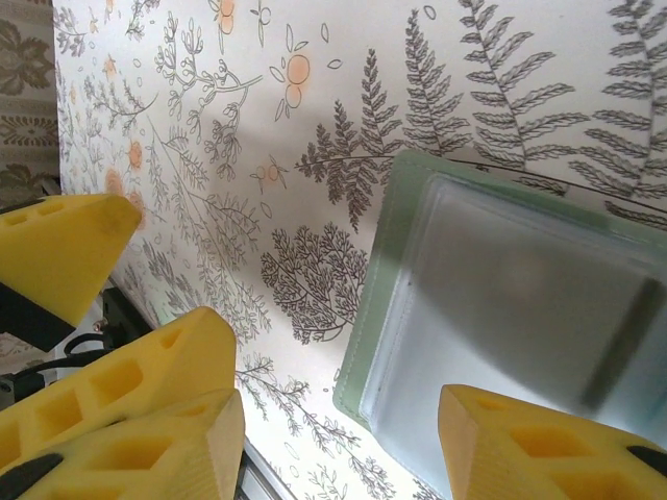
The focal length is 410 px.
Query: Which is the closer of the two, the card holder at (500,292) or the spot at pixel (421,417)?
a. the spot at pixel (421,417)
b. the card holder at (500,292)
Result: b. the card holder at (500,292)
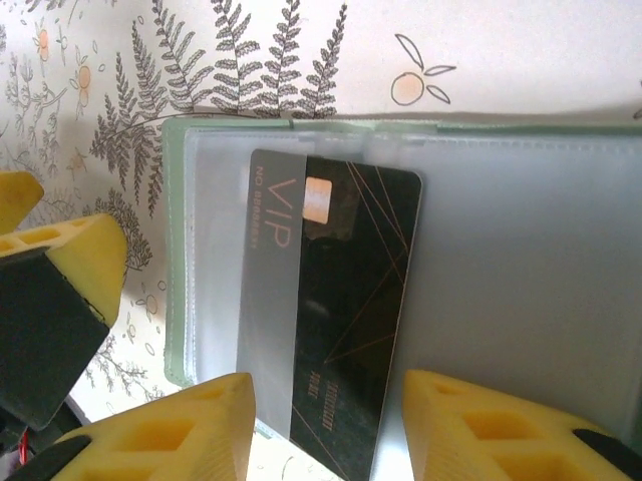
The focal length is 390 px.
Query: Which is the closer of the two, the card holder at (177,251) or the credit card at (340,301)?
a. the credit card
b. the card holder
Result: a. the credit card
